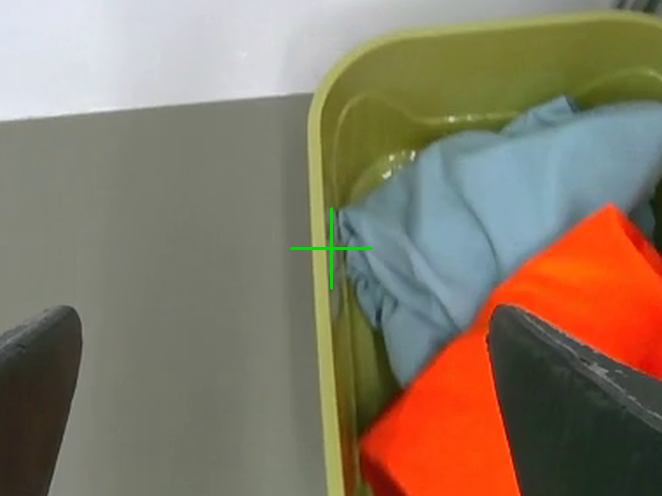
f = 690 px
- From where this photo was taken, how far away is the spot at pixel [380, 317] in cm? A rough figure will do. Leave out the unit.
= 50
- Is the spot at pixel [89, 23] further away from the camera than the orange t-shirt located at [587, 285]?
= Yes.
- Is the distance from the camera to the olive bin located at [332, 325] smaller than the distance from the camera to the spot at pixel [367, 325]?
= Yes.
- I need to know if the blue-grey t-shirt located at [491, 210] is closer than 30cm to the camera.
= No.
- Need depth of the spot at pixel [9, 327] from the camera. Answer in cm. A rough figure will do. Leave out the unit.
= 58
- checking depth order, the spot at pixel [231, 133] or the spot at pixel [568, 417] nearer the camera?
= spot at pixel [568, 417]
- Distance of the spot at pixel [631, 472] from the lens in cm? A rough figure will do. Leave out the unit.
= 9
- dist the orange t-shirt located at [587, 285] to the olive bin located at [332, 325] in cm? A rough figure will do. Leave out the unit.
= 17
